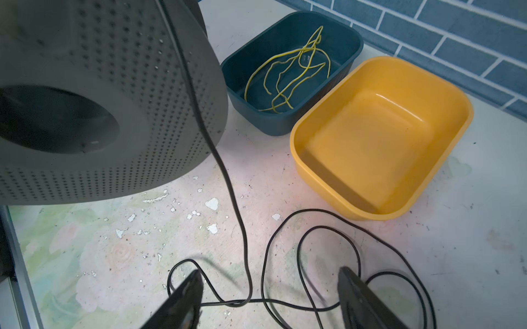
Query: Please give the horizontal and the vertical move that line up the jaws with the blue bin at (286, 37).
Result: 0.043 metres right, 0.149 metres up.
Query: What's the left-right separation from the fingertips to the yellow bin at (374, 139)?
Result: 0.181 metres right.
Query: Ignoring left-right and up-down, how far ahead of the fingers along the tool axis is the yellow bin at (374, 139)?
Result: About 0.237 metres.
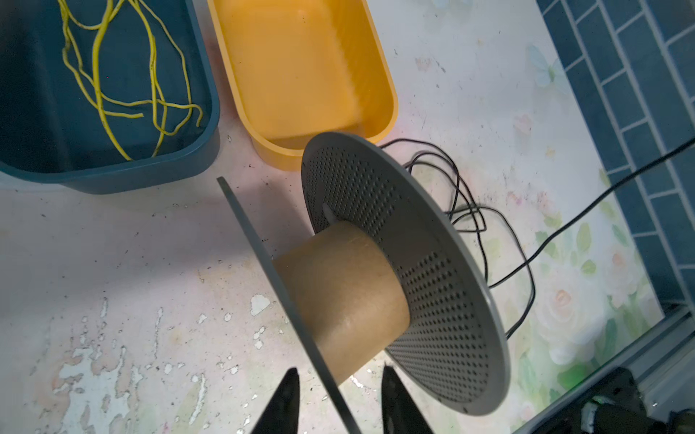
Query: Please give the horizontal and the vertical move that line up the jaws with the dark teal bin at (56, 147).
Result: 0.257 metres left, 0.058 metres up.
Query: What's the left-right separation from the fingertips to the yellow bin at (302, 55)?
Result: 0.041 metres left.
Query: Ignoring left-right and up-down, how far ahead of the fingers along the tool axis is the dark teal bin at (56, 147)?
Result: About 0.178 metres.
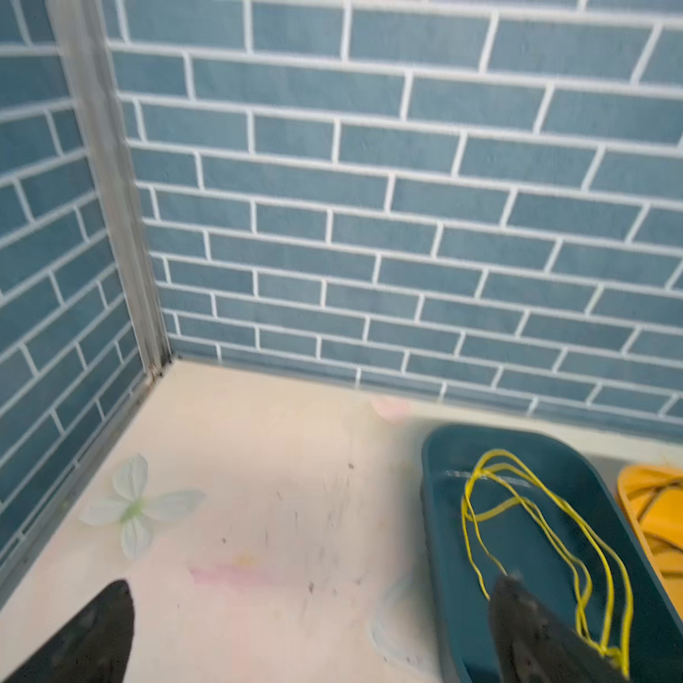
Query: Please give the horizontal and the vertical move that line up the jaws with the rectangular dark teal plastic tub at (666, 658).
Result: 0.248 metres right, 0.191 metres down.
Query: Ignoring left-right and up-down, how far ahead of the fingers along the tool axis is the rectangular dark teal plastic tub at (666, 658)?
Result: About 0.088 metres.
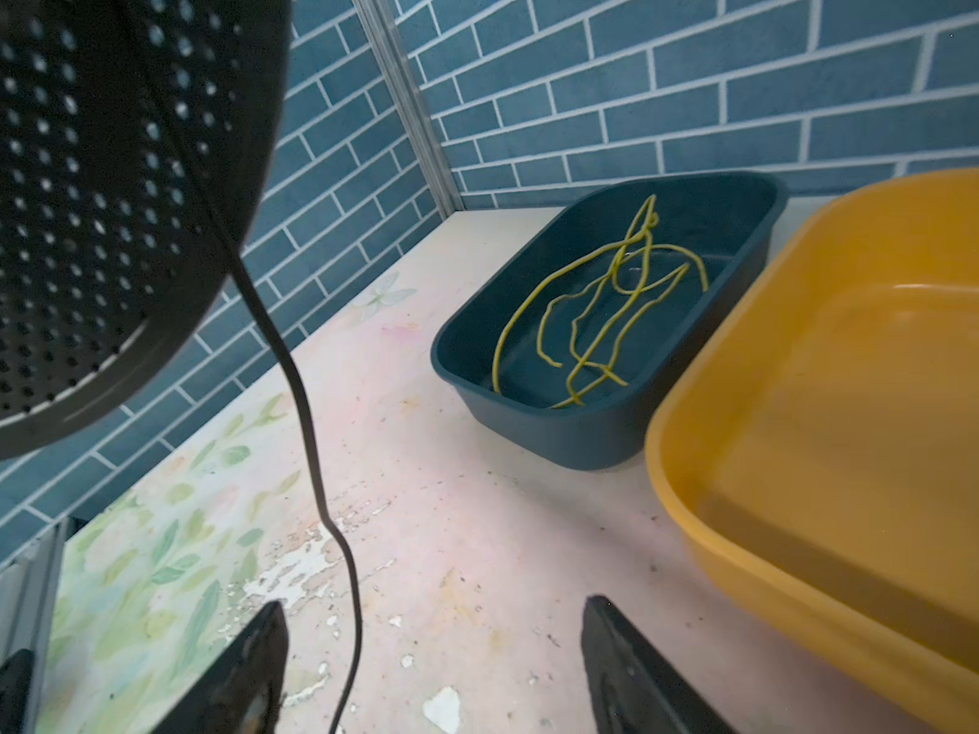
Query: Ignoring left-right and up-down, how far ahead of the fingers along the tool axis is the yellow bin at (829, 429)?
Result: About 0.117 metres.
